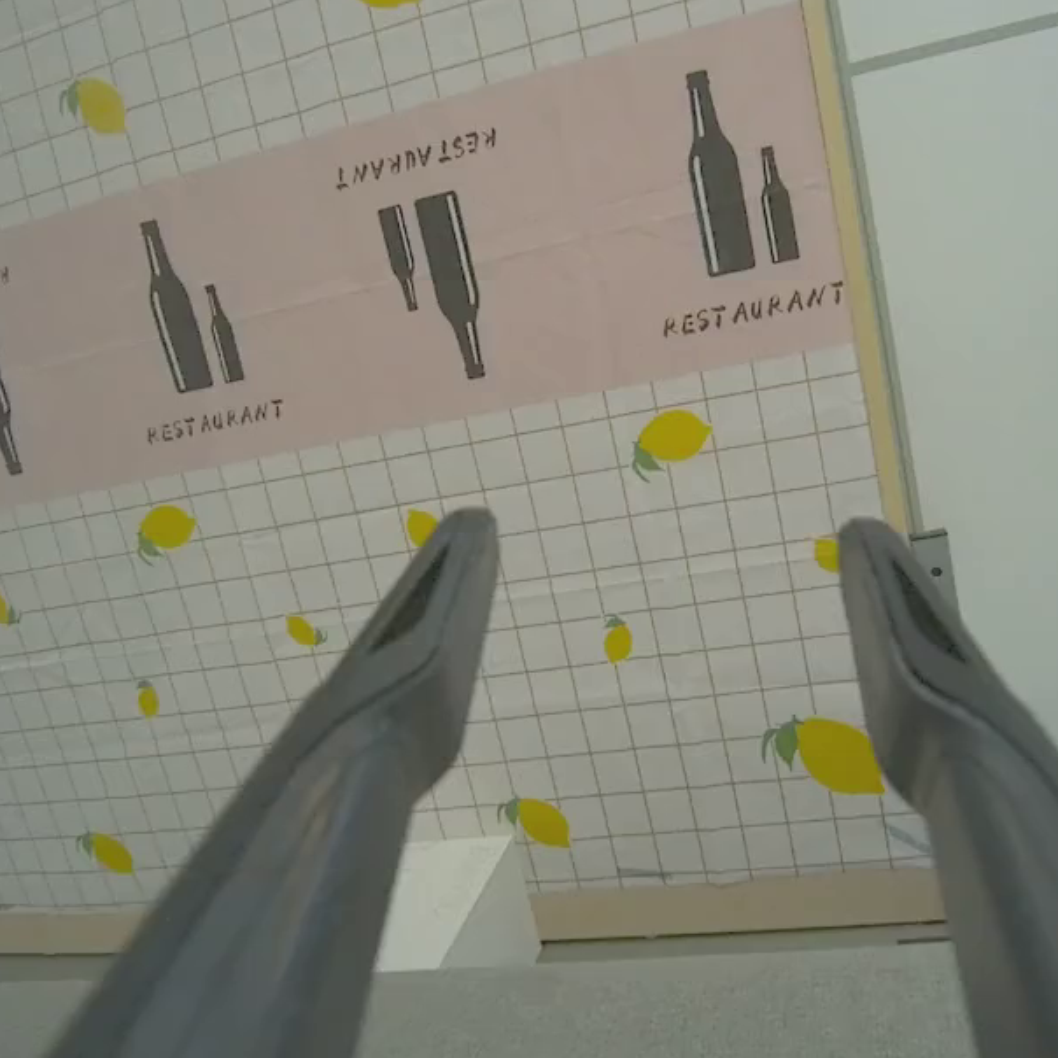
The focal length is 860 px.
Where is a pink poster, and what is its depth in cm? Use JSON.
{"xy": [538, 240], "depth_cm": 85.0}
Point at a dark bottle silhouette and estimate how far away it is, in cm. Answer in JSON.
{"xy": [717, 184], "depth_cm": 80.8}
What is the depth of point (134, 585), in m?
1.019
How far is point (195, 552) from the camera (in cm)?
99.2
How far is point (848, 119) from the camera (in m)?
0.796
